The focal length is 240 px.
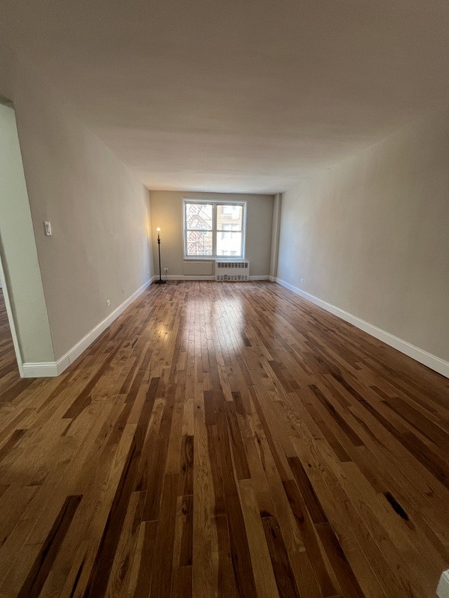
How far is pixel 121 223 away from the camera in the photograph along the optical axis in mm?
3926

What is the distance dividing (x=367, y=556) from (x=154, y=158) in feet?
14.9

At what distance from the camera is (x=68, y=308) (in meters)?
2.27

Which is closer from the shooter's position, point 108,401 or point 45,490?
point 45,490

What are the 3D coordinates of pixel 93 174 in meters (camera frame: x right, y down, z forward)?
(-1.59, -1.50, 2.84)

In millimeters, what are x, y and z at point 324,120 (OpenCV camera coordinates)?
(1027, -1835, 2420)

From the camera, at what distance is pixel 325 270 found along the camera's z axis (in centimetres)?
430

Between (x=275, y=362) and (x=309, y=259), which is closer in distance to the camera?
(x=275, y=362)

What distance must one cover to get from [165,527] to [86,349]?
207 centimetres

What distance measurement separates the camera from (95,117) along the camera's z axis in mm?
2457

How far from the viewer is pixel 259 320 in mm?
3658

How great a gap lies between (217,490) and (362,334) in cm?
281

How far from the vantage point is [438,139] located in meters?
2.24

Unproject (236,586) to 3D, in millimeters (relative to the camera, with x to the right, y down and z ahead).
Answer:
(44, 1019, 834)

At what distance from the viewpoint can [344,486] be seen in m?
1.19

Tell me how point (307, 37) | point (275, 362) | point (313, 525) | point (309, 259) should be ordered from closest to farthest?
point (313, 525), point (307, 37), point (275, 362), point (309, 259)

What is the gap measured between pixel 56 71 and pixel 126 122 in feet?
2.69

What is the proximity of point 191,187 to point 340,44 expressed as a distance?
479 cm

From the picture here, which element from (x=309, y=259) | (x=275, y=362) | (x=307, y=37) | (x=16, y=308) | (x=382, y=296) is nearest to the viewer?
(x=307, y=37)

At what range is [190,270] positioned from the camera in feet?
22.4

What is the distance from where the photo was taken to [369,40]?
1.45 m

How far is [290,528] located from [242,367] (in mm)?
1331

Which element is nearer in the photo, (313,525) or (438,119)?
(313,525)
